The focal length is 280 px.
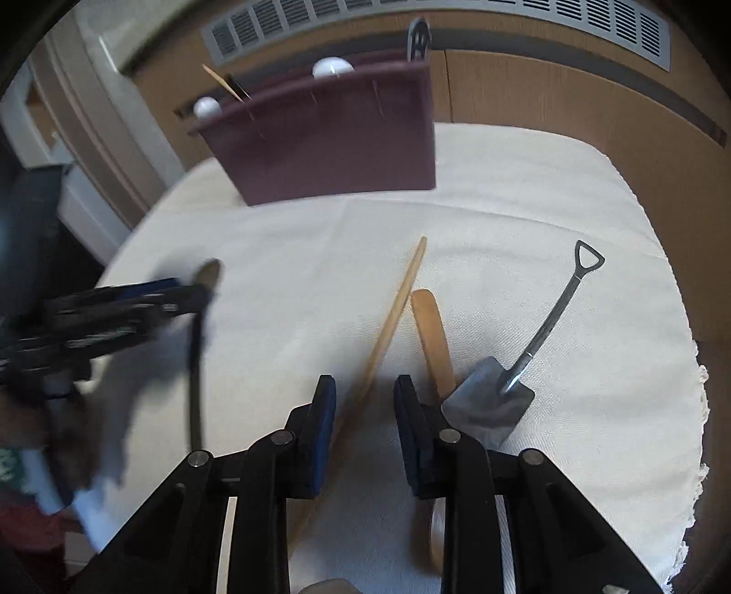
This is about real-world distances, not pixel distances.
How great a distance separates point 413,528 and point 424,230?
169 millimetres

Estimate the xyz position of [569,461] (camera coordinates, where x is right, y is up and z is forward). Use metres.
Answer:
(0.093, -0.068, 0.087)

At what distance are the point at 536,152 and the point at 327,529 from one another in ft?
1.10

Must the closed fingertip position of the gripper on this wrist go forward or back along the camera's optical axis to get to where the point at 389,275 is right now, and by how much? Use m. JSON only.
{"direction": "forward", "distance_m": 0.033}

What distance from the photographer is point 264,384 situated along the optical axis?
0.14 metres

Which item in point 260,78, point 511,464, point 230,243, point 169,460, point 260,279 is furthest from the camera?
point 260,78

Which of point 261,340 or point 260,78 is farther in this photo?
point 260,78

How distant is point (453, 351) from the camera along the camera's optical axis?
13.0 cm

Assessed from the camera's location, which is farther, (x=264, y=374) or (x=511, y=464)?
(x=264, y=374)

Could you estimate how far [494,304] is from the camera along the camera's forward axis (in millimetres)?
138

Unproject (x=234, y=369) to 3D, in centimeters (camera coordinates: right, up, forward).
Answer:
(-7.6, -3.5, 15.1)

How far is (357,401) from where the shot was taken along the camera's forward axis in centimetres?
12.7

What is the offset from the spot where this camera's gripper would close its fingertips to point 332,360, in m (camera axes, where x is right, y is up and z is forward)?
(-0.017, 0.011, 0.013)

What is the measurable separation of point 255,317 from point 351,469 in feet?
0.35

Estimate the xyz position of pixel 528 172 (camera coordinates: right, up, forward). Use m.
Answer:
(0.143, 0.119, 0.192)

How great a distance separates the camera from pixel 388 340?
0.462ft

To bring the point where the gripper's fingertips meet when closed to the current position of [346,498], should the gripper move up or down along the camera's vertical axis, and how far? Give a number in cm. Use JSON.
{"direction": "down", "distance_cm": 4.6}

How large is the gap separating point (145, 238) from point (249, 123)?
0.24 m

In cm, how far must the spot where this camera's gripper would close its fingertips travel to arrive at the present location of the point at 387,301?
4.9

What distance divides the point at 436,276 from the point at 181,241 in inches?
10.28

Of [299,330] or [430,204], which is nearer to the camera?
[299,330]

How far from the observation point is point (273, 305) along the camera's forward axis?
17.0 centimetres

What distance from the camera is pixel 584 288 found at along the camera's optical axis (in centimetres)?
12.8

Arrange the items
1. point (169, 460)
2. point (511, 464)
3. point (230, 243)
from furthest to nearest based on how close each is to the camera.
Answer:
point (230, 243), point (169, 460), point (511, 464)

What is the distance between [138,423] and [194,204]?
0.27 meters

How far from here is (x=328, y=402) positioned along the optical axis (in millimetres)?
100

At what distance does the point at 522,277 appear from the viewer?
0.14 meters
